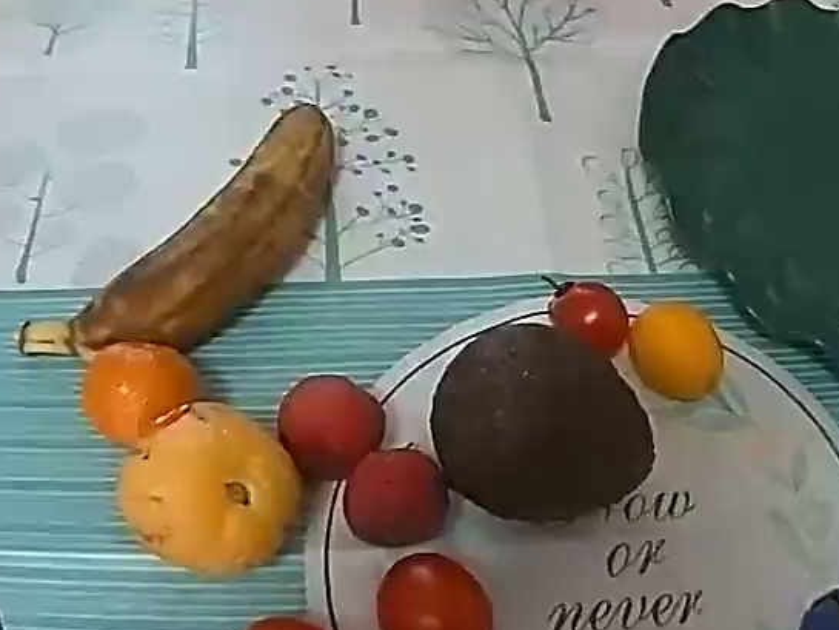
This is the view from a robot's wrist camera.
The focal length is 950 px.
Is a small leftward camera yaw a good way to centre the brown banana?
a. yes
b. no
-> a
Which of the avocado or the brown banana would a right-to-left scan of the image pass over first?
a. the brown banana
b. the avocado
-> b
Measuring in pixels up from the bottom edge of the photo, is the brown banana at a lesser height than the avocado?
a. no
b. yes
-> a
